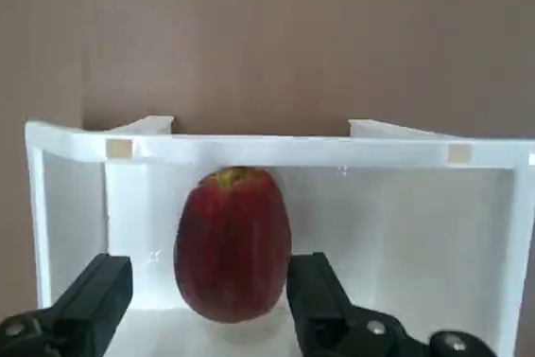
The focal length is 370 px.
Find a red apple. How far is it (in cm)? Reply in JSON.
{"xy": [233, 239], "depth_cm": 18.7}
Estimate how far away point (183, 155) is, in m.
0.138
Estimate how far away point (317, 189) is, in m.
0.256
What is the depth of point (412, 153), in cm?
14.1
